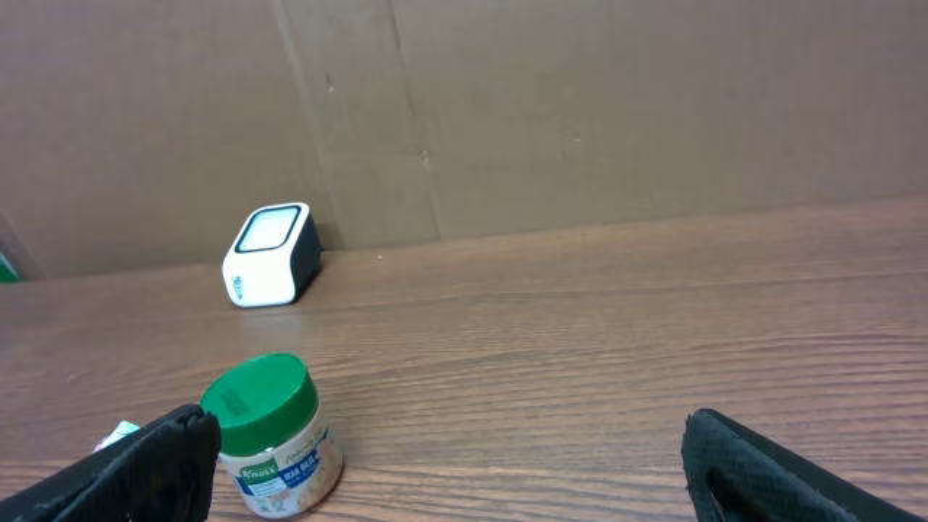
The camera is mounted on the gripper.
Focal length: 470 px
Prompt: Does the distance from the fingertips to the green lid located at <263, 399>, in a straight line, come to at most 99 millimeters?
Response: No

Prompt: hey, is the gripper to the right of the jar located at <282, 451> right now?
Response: Yes

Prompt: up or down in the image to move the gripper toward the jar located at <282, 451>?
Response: down

